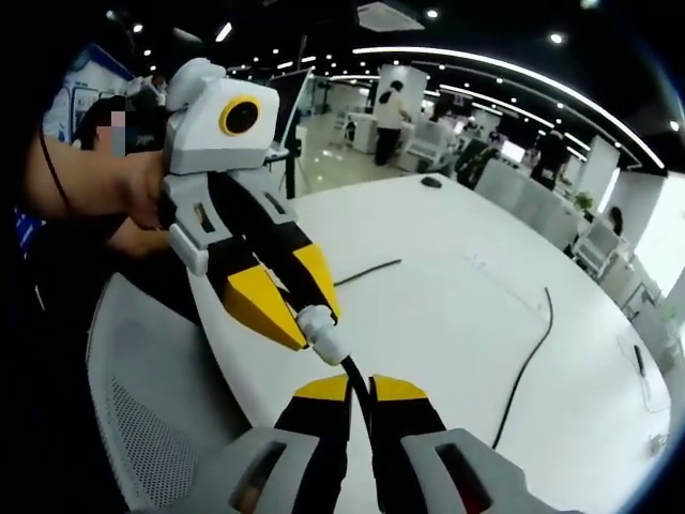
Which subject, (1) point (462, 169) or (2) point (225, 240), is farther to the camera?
(1) point (462, 169)

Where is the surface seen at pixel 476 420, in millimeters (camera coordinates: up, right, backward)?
(-224, 180, -236)

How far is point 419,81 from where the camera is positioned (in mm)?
3933

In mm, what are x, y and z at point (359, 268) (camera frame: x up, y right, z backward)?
(-4, 13, -448)

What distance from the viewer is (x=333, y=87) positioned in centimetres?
452.7

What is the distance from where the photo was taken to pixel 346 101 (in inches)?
182.49

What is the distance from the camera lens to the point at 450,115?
2587 mm

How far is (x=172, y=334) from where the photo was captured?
246 mm

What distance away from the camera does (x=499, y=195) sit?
917 millimetres

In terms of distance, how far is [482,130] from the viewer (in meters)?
3.912

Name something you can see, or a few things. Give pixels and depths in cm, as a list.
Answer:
- gland [319, 327]: 10.7 cm

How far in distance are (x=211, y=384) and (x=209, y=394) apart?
0.053 feet

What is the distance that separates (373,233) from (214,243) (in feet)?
1.534

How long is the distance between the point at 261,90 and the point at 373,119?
4.034 meters

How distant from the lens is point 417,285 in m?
0.434

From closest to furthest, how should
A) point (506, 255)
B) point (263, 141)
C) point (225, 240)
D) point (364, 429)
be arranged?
point (225, 240)
point (263, 141)
point (364, 429)
point (506, 255)

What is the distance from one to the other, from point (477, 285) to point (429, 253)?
140 millimetres

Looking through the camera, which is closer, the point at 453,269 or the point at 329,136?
the point at 453,269
